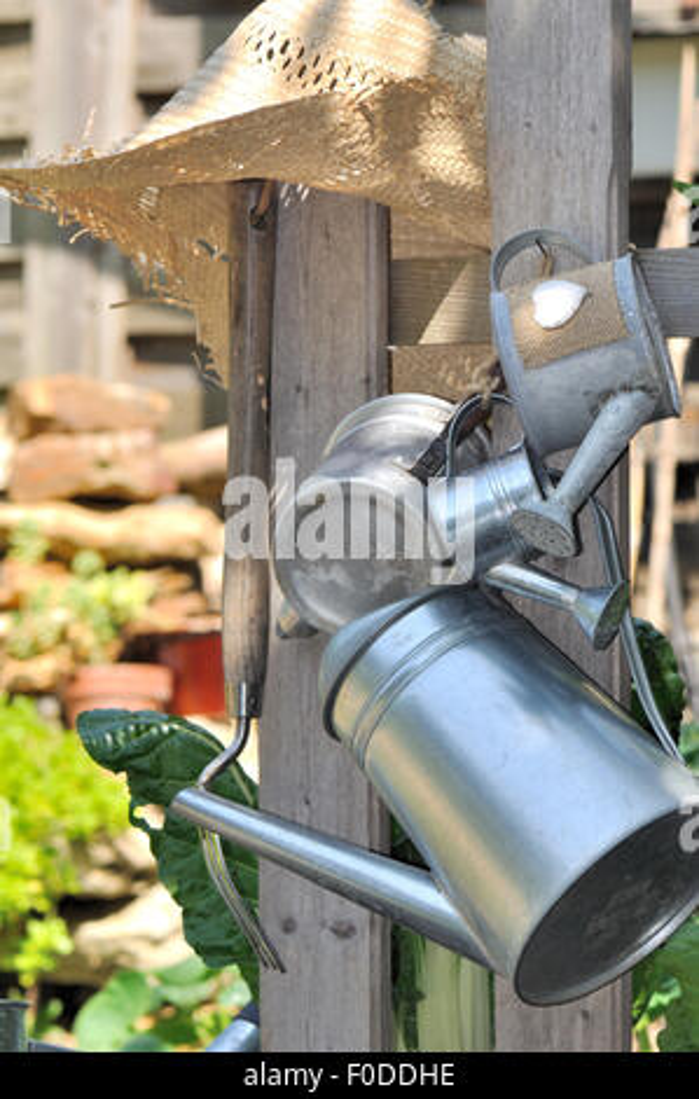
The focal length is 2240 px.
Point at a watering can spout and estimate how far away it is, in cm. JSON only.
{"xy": [337, 868], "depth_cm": 121.8}
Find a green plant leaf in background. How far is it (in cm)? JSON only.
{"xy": [178, 840], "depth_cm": 158.1}
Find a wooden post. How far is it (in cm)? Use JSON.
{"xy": [295, 737], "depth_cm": 136.4}
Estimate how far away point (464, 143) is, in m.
1.311
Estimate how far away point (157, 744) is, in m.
1.570
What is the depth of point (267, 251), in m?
1.353
